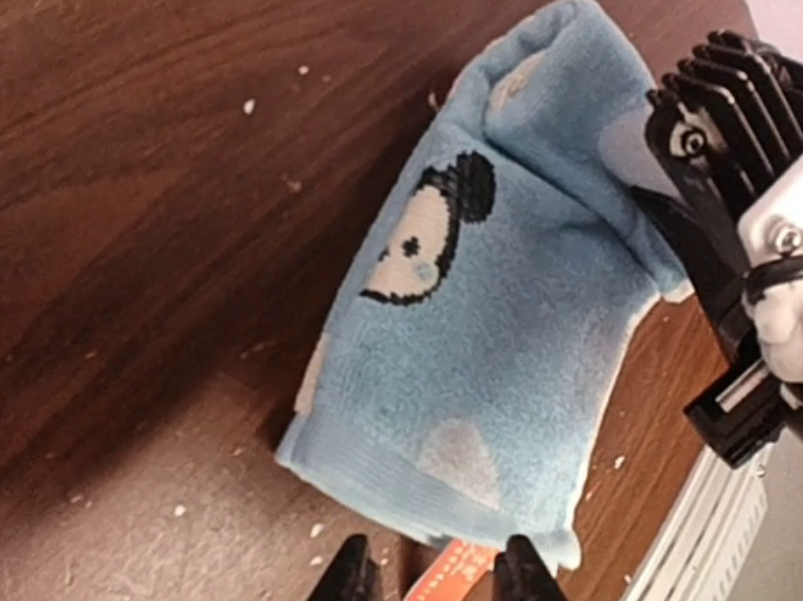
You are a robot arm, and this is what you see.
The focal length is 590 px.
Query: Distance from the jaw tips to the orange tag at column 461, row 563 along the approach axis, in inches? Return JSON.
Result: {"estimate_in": 2.2}
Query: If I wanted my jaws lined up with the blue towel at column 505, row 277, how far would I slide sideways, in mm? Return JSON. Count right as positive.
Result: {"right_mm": 21}
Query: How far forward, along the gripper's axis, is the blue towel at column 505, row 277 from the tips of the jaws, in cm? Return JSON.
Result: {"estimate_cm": 10.3}
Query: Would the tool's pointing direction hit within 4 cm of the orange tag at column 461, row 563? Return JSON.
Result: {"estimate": false}
